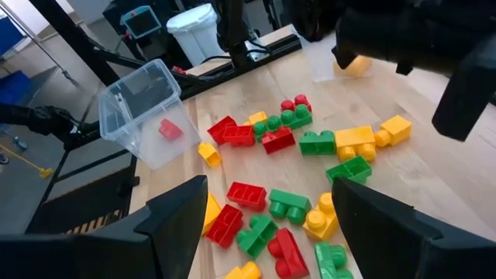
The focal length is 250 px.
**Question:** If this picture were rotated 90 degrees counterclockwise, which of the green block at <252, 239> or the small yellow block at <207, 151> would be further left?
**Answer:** the small yellow block

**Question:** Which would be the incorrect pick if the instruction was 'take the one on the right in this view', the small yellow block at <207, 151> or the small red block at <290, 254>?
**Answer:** the small yellow block

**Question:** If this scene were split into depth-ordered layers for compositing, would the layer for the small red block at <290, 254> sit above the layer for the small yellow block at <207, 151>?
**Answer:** yes

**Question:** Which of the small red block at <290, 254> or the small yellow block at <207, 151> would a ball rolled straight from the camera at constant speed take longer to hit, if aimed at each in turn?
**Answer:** the small yellow block

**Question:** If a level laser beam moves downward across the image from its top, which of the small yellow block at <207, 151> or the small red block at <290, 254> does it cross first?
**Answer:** the small yellow block

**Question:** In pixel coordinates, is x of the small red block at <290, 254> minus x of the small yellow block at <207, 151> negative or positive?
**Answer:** positive

